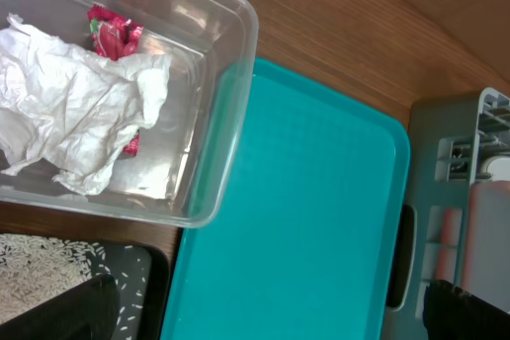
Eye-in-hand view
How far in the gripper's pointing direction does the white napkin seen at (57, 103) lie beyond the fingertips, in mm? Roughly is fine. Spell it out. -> One hundred seventy-three millimetres.
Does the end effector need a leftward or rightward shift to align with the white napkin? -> Left.
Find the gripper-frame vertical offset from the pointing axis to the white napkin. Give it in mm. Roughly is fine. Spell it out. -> Seventeen millimetres up.
